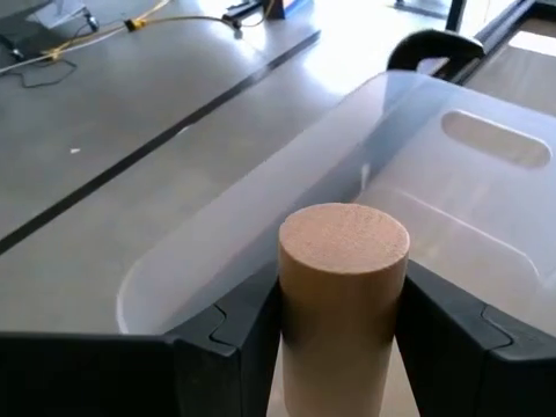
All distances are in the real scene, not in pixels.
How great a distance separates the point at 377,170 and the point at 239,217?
0.128 meters

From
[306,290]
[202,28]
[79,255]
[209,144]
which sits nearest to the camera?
[306,290]

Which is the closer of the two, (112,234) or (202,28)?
(112,234)

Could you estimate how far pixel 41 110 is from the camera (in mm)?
1942

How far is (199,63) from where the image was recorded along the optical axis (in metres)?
2.142

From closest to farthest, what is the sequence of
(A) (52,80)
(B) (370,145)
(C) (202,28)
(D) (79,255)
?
(B) (370,145), (D) (79,255), (A) (52,80), (C) (202,28)

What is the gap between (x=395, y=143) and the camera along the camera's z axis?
24.5cm

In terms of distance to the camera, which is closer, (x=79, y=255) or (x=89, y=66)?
(x=79, y=255)

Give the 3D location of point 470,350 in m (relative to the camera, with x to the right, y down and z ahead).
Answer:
(0.032, 0.024, 0.061)

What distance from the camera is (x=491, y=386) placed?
0.056 m

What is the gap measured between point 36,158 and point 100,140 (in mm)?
278

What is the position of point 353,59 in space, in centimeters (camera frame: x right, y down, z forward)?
(41.8, -81.8, 205.0)

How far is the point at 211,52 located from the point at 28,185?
4.014ft

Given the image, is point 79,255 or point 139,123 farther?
point 139,123

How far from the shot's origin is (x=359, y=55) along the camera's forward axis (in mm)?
2085

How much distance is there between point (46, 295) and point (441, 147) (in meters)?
1.328

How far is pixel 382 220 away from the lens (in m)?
0.092

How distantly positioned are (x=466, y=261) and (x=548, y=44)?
301mm

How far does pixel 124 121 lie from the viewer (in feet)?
5.973

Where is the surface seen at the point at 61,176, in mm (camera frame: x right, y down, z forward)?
(-902, -133, 1583)

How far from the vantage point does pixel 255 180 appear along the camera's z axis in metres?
0.170

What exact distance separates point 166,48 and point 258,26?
1.969 feet

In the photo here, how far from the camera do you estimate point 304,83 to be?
6.296ft
